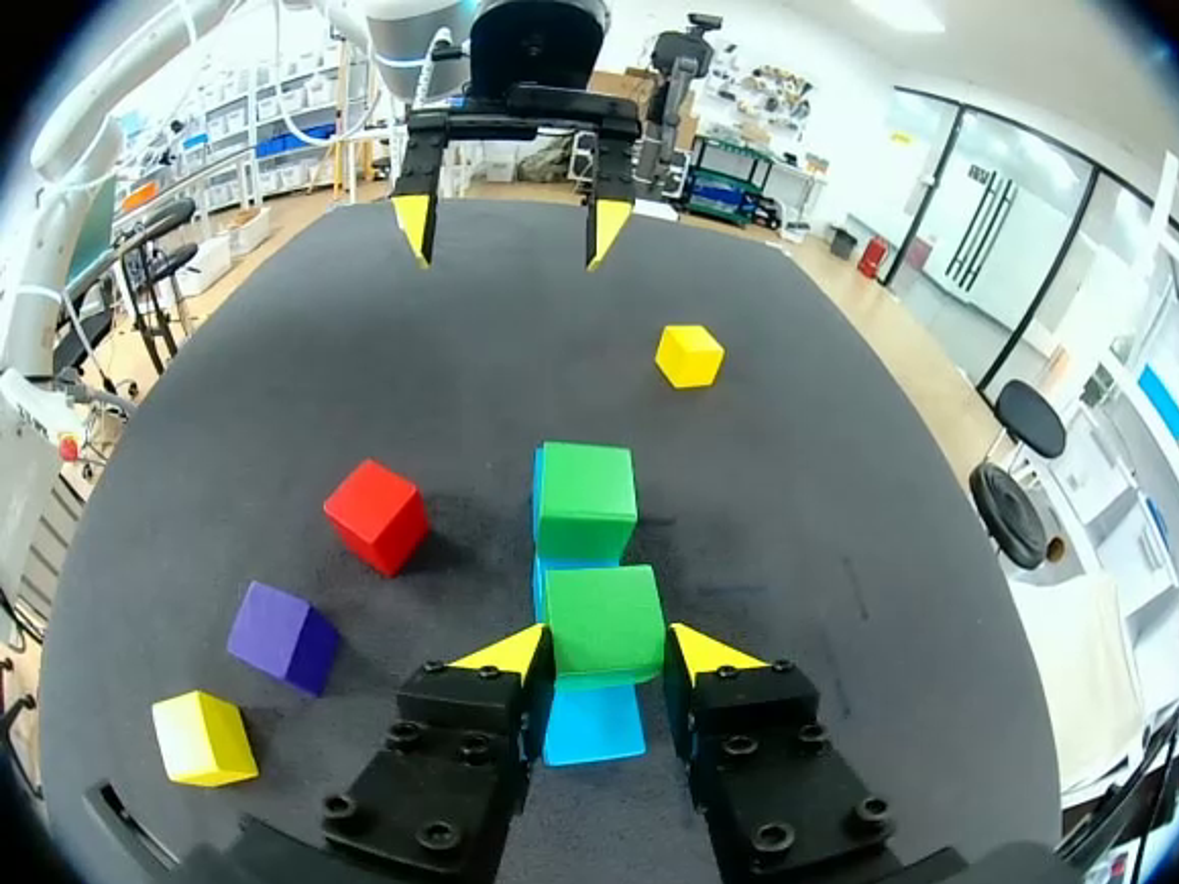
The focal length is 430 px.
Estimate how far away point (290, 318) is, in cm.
24.9
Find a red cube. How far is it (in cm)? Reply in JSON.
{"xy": [377, 510], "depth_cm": 14.4}
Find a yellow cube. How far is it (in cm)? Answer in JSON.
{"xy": [689, 355], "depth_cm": 25.7}
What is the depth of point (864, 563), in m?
0.215
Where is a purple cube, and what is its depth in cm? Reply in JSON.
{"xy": [282, 636], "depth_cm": 10.2}
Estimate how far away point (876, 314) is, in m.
2.876
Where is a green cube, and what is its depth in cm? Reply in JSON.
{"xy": [603, 612], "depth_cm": 10.2}
